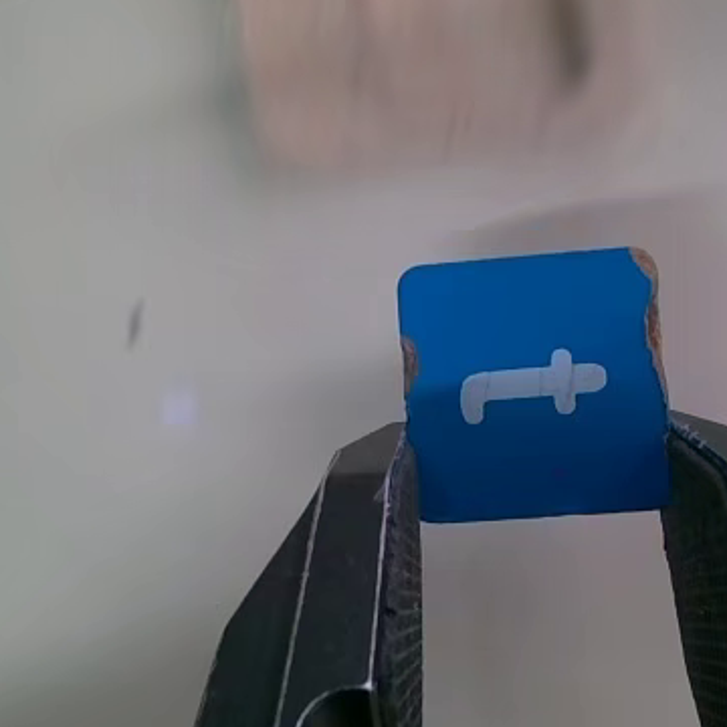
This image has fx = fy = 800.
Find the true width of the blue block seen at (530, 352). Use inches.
About 1.1 inches.
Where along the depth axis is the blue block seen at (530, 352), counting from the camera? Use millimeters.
About 92 millimeters.
